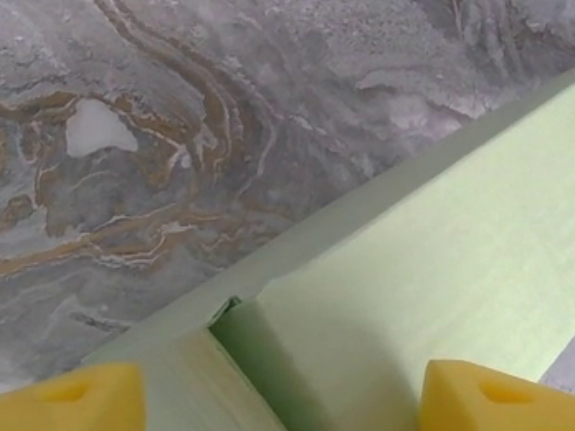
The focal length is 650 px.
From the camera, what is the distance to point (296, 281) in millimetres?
94

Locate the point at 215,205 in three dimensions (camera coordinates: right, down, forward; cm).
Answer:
(-2.3, -0.3, 20.7)

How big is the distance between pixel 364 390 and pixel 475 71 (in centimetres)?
23.9

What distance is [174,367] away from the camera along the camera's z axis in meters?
0.108

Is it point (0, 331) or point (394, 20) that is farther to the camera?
point (394, 20)

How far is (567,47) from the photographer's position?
0.357 metres

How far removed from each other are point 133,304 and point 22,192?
0.143 feet

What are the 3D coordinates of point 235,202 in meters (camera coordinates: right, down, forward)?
(-0.017, -0.005, 0.212)

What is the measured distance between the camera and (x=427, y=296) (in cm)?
10.7

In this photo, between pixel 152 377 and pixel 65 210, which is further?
pixel 65 210

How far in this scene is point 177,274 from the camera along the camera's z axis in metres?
0.195

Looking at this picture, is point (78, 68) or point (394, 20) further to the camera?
point (394, 20)

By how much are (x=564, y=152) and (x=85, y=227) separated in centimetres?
12.5

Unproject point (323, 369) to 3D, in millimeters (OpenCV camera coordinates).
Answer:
(5, 21, 93)

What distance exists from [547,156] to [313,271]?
6.9 centimetres

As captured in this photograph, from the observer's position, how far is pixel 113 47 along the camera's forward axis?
0.198 m

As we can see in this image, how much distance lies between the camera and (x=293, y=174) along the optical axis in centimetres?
22.8

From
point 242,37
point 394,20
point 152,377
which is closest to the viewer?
point 152,377

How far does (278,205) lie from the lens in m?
0.221

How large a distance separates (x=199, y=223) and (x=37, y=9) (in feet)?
0.266

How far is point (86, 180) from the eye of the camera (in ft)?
0.607

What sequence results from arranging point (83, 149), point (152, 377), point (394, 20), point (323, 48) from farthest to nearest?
point (394, 20) → point (323, 48) → point (83, 149) → point (152, 377)
